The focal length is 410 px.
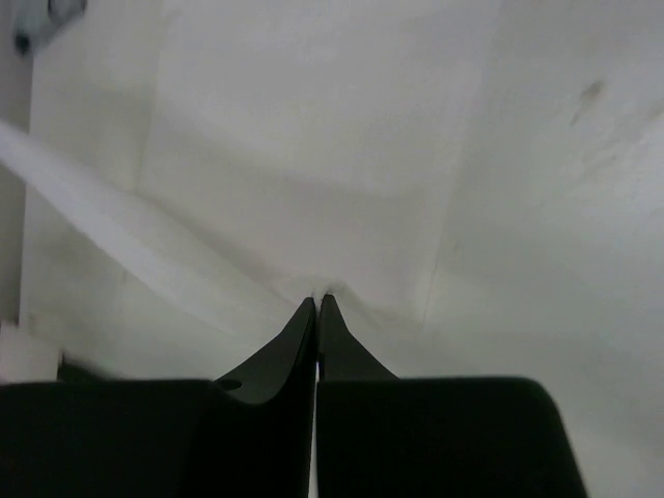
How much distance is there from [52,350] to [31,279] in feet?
0.396

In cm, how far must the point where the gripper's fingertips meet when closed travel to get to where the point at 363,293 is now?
15.4

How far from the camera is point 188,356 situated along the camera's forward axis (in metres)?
0.404

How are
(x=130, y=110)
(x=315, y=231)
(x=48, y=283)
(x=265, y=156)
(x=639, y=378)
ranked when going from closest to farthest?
1. (x=639, y=378)
2. (x=315, y=231)
3. (x=265, y=156)
4. (x=130, y=110)
5. (x=48, y=283)

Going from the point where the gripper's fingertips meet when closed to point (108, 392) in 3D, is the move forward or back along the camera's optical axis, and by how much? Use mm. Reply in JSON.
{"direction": "back", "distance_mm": 116}

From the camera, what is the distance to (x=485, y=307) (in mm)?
254

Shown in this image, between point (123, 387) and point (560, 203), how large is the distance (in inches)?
9.88

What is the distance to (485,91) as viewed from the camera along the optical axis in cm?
25.6

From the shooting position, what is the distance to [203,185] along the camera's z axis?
395mm

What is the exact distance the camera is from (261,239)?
1.159 ft

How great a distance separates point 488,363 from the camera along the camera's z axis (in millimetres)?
252

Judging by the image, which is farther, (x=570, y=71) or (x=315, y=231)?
(x=315, y=231)

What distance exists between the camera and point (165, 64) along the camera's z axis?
432 millimetres

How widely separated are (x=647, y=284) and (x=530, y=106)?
11.8 centimetres

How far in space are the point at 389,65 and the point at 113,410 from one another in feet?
0.995

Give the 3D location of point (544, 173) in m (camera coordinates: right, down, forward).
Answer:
(0.123, -0.046, 0.238)

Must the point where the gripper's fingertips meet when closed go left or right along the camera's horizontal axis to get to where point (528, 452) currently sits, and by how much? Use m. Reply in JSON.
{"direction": "right", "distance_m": 0.019}

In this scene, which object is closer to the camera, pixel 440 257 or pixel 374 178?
pixel 440 257

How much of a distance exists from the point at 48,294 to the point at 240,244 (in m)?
0.384

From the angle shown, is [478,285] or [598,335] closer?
[598,335]

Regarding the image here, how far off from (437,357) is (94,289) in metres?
0.432

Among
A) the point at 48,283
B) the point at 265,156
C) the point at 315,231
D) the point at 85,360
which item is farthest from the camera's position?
the point at 48,283

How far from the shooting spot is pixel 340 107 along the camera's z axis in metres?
0.313

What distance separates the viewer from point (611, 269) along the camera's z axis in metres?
0.219

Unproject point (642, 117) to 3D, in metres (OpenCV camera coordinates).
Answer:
(0.163, -0.071, 0.213)

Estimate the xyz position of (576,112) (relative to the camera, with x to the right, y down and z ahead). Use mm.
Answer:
(138, -80, 229)

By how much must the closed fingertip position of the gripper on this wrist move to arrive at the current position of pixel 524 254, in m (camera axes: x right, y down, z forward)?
(0.119, -0.018, 0.093)
